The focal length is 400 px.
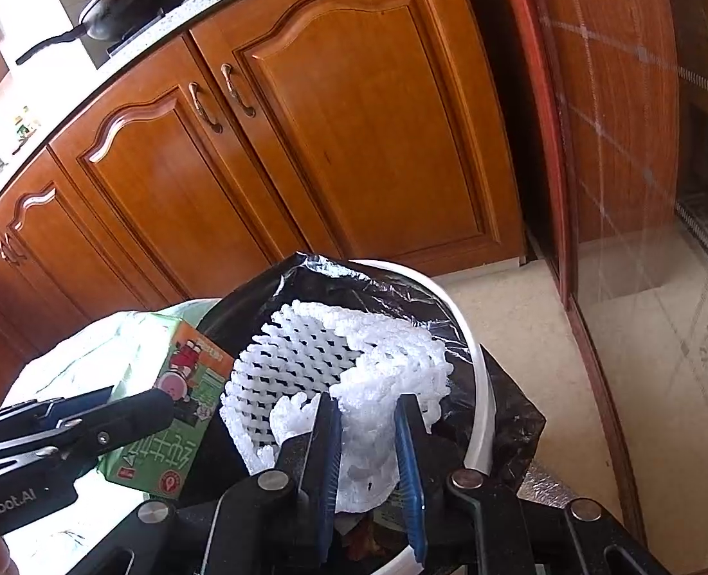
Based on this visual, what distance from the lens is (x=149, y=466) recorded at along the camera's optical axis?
6.01 inches

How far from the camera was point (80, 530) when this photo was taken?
0.203 metres

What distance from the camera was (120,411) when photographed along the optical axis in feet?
0.440

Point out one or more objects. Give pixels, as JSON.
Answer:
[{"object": "soft foam net", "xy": [349, 363]}]

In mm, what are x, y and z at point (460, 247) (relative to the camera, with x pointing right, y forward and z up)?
(228, 826, 86)

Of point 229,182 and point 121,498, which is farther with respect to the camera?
point 229,182

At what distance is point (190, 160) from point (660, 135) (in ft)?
2.492

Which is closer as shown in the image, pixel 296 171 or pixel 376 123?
pixel 376 123

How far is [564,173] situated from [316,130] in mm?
429

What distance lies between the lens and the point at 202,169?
72.9 centimetres

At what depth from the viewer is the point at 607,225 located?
1.365ft

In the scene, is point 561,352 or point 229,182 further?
point 229,182

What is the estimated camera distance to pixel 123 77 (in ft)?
1.916

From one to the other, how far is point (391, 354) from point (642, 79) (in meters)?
0.305

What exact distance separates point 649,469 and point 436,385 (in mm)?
456

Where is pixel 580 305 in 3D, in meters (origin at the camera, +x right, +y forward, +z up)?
(0.418, 0.647, -0.030)

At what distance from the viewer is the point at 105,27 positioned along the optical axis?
2.174 feet

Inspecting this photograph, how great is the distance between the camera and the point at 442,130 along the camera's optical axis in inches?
25.75
